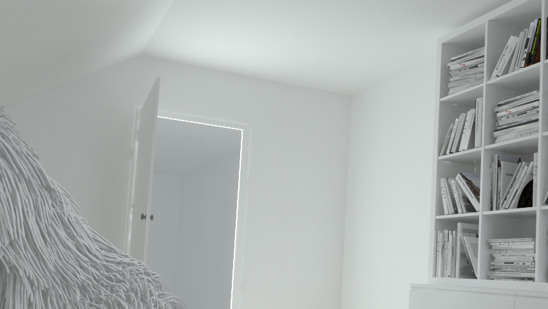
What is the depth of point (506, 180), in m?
3.22
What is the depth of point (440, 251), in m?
3.58
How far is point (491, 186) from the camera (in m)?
3.26
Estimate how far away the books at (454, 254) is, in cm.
345.2
